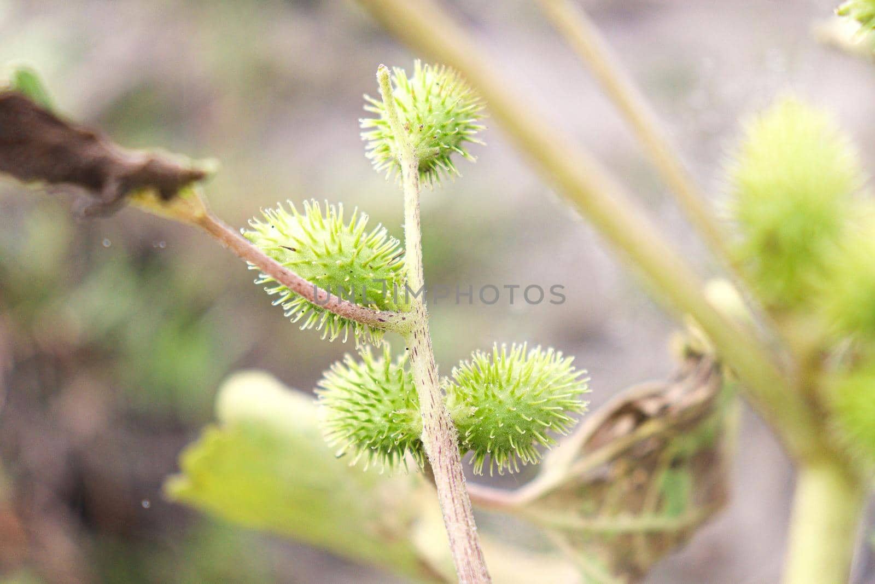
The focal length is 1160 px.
<question>I'd like to know the distance between the cluster of green burrs at (366,258) and pixel (626,441). [m] A rough figure will do.</question>
<answer>0.09 metres</answer>
<question>I'd like to know the distance between the hairy plant stem at (299,282) and pixel (701,346). [m] A rough figure will do.</question>
<answer>0.11 metres</answer>
<question>I'd like to know the distance between pixel (694,373) and pixel (460,391). [m] A rough figure will do.</question>
<answer>0.09 metres</answer>
<question>Report the depth difference of pixel (626,441) with respect to the cluster of green burrs at (366,258). [m] A rough figure will do.</question>
<answer>0.07 metres</answer>
